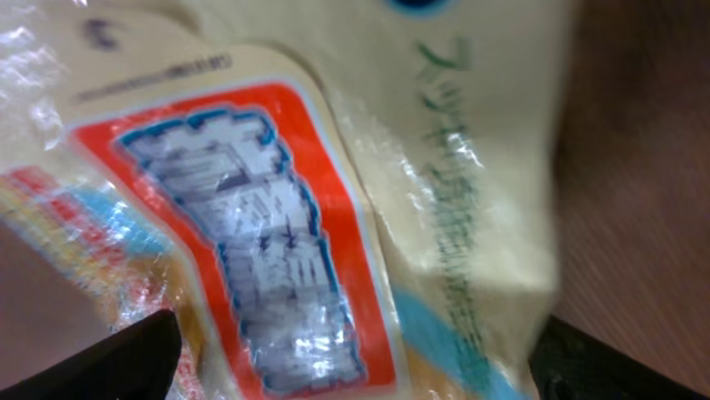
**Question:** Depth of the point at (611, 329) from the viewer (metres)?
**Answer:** 0.131 m

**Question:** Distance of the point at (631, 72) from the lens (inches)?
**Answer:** 3.0 in

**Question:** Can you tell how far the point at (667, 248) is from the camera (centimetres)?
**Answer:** 10.6 cm

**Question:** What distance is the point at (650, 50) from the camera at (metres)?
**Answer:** 0.075 m

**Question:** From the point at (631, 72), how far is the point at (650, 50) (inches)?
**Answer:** 0.2 in

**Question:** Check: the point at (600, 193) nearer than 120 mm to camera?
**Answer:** yes

